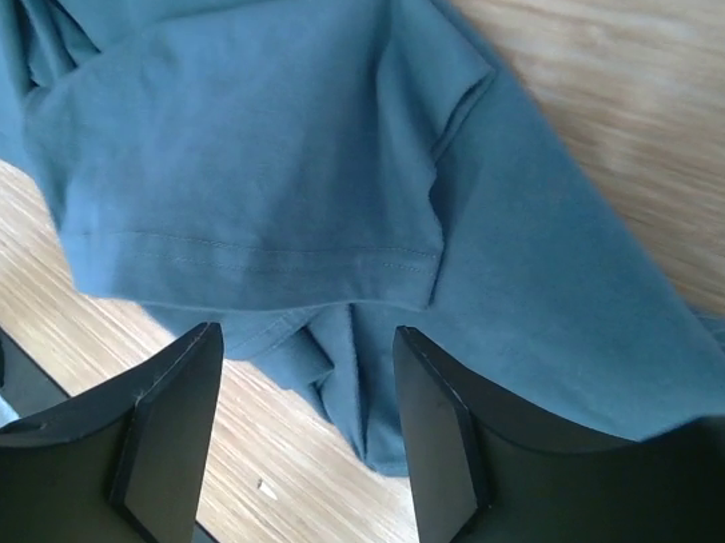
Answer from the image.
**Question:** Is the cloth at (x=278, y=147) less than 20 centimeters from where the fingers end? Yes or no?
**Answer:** yes

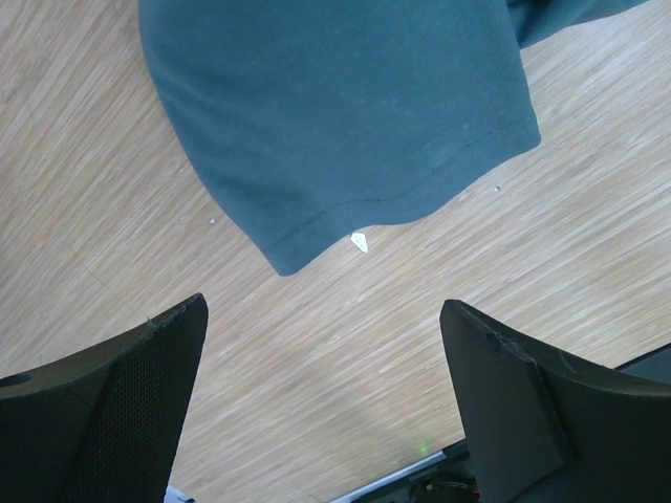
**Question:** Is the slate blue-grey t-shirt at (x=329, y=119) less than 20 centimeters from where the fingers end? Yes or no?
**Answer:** yes

